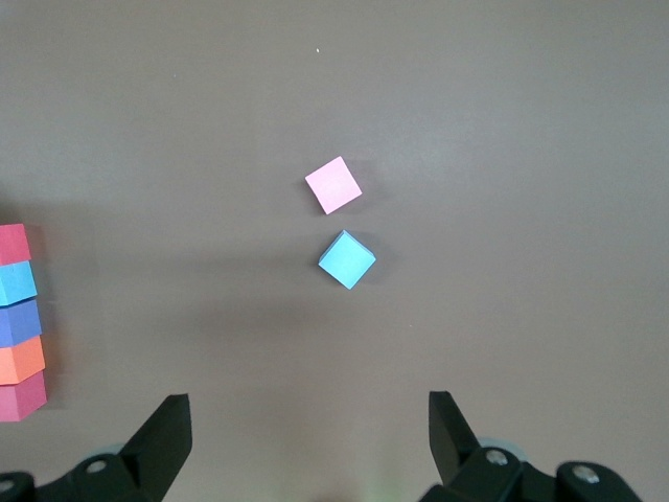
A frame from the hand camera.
1. Scanning the photo from right to left, which object comes up first: the blue block seen at (x=347, y=258) or the red block seen at (x=15, y=251)?
the blue block
2. Of the two ends of the x-interval covering the pink block seen at (x=332, y=185) and the red block seen at (x=15, y=251), which, left or right, is set by the red block seen at (x=15, y=251)?
left
